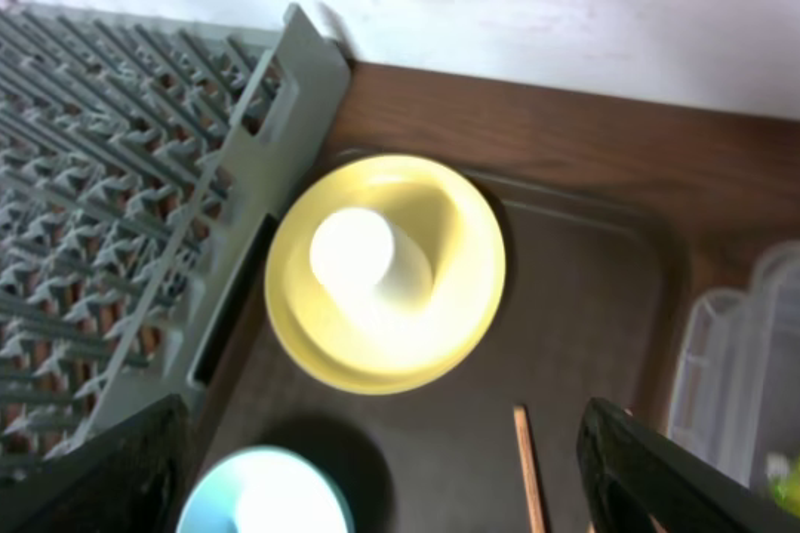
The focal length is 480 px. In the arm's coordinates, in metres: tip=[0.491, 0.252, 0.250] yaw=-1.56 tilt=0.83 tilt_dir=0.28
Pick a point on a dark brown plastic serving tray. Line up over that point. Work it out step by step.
Dark brown plastic serving tray: pixel (415, 449)
Spot straight below the gripper: (486, 446)
Offset right in the image ≈ -0.048 m
Offset up in the image ≈ -0.002 m
Image right, in the arm's axes = (cos(yaw), sin(yaw)) = (cos(-1.56), sin(-1.56)) = (0.011, -1.000)
Image up, in the arm's axes = (-sin(yaw), cos(yaw)) = (1.000, 0.011)
Move = offset right * image right + offset up * image up = -0.048 * (0.011, -1.000) + (-0.002) * (1.000, 0.011) = (-0.003, 0.048) m
Goal = tip + move = (0.491, 0.252) + (-0.003, 0.048) = (0.488, 0.300) m
Distance to move = sqrt((-0.003)^2 + 0.048^2) = 0.048 m
Already lined up (within 0.02 m)? 0.048 >= 0.02, so no
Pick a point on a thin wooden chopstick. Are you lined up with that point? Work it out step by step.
Thin wooden chopstick: pixel (523, 434)
Spot straight below the gripper: (486, 446)
Offset right in the image ≈ 0.024 m
Offset up in the image ≈ 0.008 m
Image right, in the arm's axes = (cos(yaw), sin(yaw)) = (cos(-1.56), sin(-1.56)) = (0.011, -1.000)
Image up, in the arm's axes = (-sin(yaw), cos(yaw)) = (1.000, 0.011)
Move = offset right * image right + offset up * image up = 0.024 * (0.011, -1.000) + 0.008 * (1.000, 0.011) = (0.008, -0.024) m
Goal = tip + move = (0.491, 0.252) + (0.008, -0.024) = (0.499, 0.228) m
Distance to move = sqrt(0.008^2 + (-0.024)^2) = 0.025 m
Lined up (within 0.02 m)? 0.025 >= 0.02, so no
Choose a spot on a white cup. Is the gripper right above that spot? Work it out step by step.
White cup: pixel (372, 271)
Spot straight below the gripper: (486, 446)
Offset right in the image ≈ -0.054 m
Offset up in the image ≈ 0.099 m
Image right, in the arm's axes = (cos(yaw), sin(yaw)) = (cos(-1.56), sin(-1.56)) = (0.011, -1.000)
Image up, in the arm's axes = (-sin(yaw), cos(yaw)) = (1.000, 0.011)
Move = offset right * image right + offset up * image up = -0.054 * (0.011, -1.000) + 0.099 * (1.000, 0.011) = (0.098, 0.055) m
Goal = tip + move = (0.491, 0.252) + (0.098, 0.055) = (0.589, 0.307) m
Distance to move = sqrt(0.098^2 + 0.055^2) = 0.112 m
Lined up (within 0.02 m)? 0.112 >= 0.02, so no
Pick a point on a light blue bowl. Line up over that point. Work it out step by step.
Light blue bowl: pixel (262, 493)
Spot straight below the gripper: (486, 446)
Offset right in the image ≈ -0.158 m
Offset up in the image ≈ -0.033 m
Image right, in the arm's axes = (cos(yaw), sin(yaw)) = (cos(-1.56), sin(-1.56)) = (0.011, -1.000)
Image up, in the arm's axes = (-sin(yaw), cos(yaw)) = (1.000, 0.011)
Move = offset right * image right + offset up * image up = -0.158 * (0.011, -1.000) + (-0.033) * (1.000, 0.011) = (-0.035, 0.158) m
Goal = tip + move = (0.491, 0.252) + (-0.035, 0.158) = (0.456, 0.410) m
Distance to move = sqrt((-0.035)^2 + 0.158^2) = 0.162 m
Already lined up (within 0.02 m)? 0.162 >= 0.02, so no
